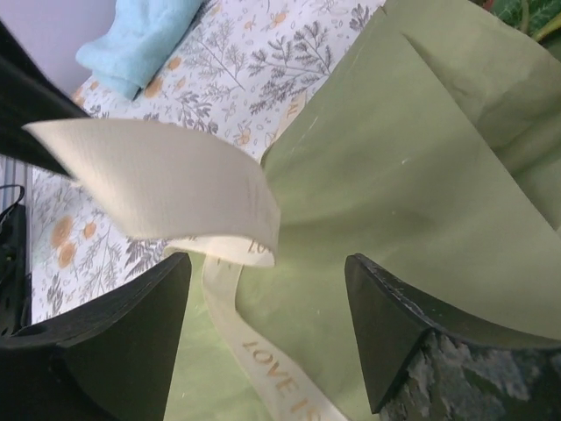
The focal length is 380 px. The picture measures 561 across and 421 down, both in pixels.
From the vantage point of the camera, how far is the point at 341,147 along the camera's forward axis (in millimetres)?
212

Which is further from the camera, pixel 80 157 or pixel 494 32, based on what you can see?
pixel 494 32

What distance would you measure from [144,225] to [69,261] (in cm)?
38.6

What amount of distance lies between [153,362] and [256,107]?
0.932 ft

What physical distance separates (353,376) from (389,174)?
9.7cm

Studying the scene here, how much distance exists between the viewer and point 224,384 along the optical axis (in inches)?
8.06

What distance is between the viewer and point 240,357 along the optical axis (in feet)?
0.682

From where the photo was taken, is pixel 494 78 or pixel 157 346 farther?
pixel 494 78

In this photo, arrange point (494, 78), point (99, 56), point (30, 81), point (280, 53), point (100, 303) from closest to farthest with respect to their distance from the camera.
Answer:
point (30, 81) < point (100, 303) < point (494, 78) < point (280, 53) < point (99, 56)

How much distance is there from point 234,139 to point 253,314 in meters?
0.183

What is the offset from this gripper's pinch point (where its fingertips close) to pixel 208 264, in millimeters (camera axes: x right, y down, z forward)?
(-41, 14, 89)

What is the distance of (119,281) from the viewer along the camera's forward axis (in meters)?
0.346

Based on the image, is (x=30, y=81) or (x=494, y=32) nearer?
(x=30, y=81)

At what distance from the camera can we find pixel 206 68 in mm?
417

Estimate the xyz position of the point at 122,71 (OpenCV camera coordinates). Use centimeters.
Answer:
(-19.0, -16.7, 44.9)

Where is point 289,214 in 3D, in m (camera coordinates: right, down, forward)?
(0.005, 0.002, 0.219)

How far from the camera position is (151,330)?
0.098 meters

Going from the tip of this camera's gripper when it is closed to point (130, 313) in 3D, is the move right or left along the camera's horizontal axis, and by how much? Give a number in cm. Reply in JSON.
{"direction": "left", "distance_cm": 2.9}

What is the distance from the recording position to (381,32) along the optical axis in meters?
0.224

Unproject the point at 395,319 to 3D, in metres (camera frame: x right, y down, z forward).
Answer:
(0.027, 0.026, 0.090)

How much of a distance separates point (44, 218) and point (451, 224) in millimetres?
478

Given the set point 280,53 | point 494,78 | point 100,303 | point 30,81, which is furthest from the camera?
point 280,53

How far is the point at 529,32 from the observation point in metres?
0.175

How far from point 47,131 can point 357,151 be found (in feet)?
0.522

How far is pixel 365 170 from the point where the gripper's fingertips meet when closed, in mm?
81

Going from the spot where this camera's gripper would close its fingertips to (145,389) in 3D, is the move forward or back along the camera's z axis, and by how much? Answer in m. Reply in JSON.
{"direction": "back", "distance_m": 0.055}

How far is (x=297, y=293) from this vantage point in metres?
0.203
